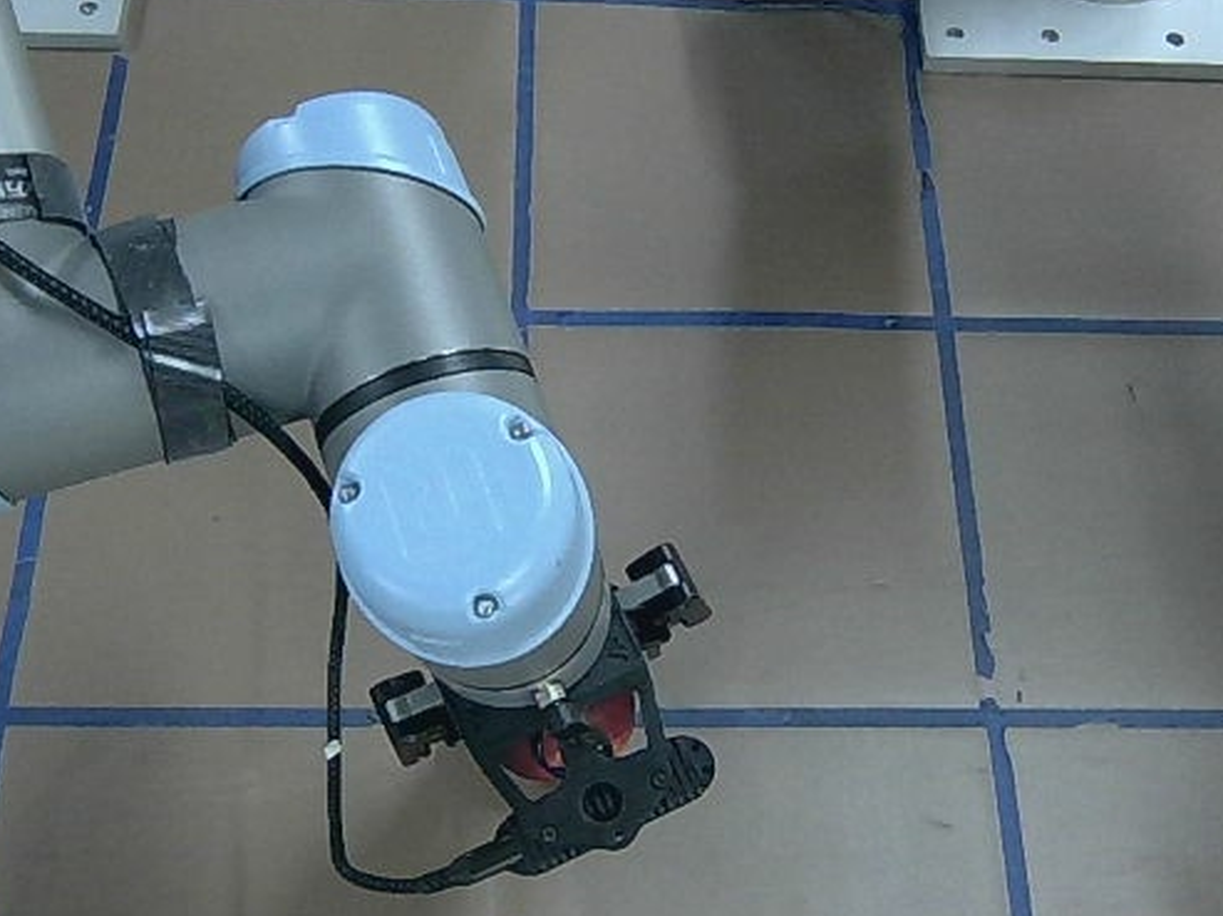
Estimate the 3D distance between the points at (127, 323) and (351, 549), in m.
0.10
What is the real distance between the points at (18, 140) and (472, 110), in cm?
51.7
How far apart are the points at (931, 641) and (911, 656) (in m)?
0.01
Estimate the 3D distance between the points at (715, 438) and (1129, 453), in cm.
22.7
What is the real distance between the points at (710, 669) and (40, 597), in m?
0.34
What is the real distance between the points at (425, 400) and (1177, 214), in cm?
65.3
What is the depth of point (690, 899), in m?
0.81
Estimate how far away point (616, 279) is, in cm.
98.7
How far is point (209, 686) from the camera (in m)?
0.85
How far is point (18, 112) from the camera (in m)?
0.54
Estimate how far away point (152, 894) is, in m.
0.80
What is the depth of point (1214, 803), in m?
0.85
